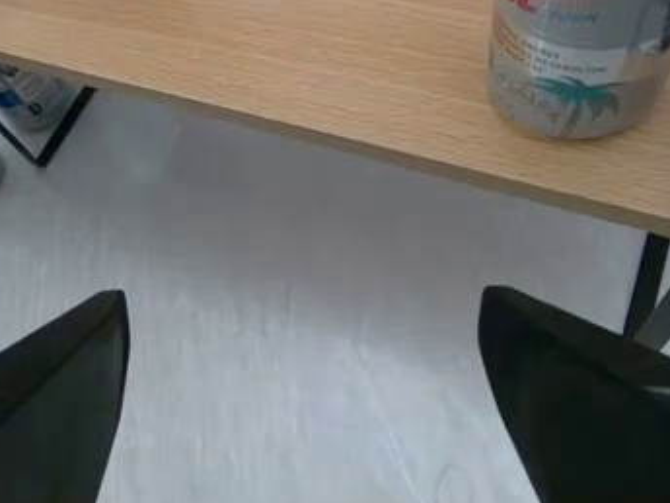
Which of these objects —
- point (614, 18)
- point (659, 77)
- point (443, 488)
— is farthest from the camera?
point (443, 488)

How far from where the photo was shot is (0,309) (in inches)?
15.91

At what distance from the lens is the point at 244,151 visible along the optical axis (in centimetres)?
43.6

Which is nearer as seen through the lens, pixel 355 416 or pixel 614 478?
pixel 614 478

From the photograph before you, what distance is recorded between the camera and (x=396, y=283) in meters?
0.379

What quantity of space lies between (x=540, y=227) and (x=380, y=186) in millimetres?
97

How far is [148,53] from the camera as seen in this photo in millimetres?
282

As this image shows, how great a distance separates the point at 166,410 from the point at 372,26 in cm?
24.0

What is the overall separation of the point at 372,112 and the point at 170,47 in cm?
10.4

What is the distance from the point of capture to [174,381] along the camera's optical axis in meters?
0.369

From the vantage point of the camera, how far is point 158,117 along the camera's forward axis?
1.512ft

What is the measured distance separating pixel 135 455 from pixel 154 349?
62 millimetres

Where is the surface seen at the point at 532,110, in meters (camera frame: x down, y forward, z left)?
(-0.047, 0.220, -0.065)

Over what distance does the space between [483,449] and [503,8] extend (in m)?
0.222

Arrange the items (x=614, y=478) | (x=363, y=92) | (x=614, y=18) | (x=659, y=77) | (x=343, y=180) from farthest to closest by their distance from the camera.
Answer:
(x=343, y=180)
(x=363, y=92)
(x=659, y=77)
(x=614, y=18)
(x=614, y=478)

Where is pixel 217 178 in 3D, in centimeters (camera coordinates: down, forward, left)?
(-5.1, 42.9, 8.3)

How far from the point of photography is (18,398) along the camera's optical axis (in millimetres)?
64

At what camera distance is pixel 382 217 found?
400mm

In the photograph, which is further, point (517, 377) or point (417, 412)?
point (417, 412)

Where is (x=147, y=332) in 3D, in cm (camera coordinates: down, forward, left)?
(5.1, 38.5, 11.8)

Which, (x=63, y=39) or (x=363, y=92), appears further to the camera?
(x=63, y=39)

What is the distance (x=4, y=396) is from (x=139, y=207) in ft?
1.243

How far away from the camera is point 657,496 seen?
0.075m
